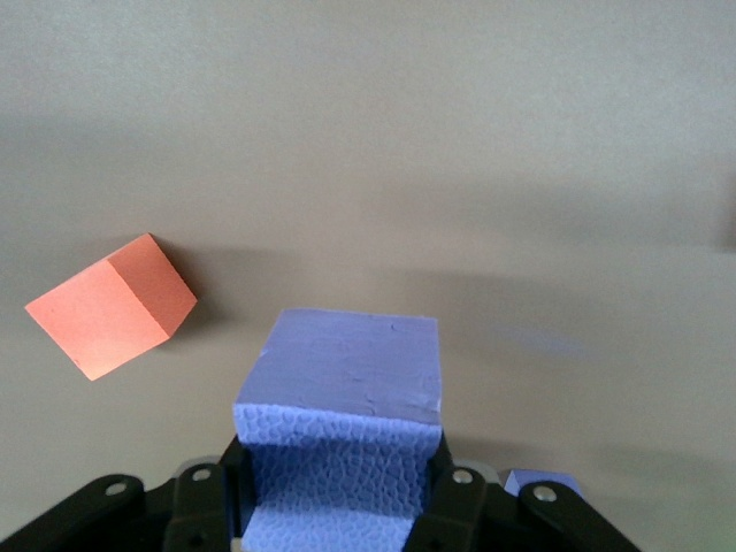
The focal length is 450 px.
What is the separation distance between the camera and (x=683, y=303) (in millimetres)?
349

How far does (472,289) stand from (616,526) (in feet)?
0.99

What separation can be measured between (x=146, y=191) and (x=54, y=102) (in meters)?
0.07

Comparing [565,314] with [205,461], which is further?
[565,314]

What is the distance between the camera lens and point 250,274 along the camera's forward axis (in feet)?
1.06

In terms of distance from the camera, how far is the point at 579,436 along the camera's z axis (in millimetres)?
391

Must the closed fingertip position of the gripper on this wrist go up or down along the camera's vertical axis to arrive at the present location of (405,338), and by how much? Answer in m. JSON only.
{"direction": "up", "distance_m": 0.041}

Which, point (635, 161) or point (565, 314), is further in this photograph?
point (565, 314)

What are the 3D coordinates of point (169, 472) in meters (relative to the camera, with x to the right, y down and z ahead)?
(-0.175, 0.166, 0.383)

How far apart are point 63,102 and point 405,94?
0.21 m

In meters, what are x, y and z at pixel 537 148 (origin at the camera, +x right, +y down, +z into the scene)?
(0.112, -0.089, 0.301)

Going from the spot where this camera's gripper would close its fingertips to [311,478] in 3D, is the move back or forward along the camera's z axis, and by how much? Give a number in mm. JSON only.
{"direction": "back", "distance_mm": 33}

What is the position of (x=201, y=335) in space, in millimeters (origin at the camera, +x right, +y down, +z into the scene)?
(-129, 41, 338)

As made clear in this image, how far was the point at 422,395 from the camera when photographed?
0.448 ft

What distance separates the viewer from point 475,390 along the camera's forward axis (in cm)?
36.8

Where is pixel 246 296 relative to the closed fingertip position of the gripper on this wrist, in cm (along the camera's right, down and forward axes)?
(-8.2, -5.1, 16.4)

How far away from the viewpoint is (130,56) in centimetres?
26.9

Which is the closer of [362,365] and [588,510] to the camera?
[588,510]

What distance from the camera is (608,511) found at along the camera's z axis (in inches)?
16.73

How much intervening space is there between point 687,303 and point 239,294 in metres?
0.35

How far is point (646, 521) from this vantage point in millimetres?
433

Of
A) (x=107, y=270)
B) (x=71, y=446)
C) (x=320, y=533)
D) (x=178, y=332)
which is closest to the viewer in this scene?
(x=320, y=533)

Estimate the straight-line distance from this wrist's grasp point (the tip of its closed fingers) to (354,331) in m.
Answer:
0.04

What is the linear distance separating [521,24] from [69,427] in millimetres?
448

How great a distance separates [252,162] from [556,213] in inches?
8.43

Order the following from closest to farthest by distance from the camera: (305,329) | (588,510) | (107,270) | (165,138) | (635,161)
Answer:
(588,510)
(305,329)
(107,270)
(165,138)
(635,161)

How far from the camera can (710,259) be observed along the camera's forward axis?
337 mm
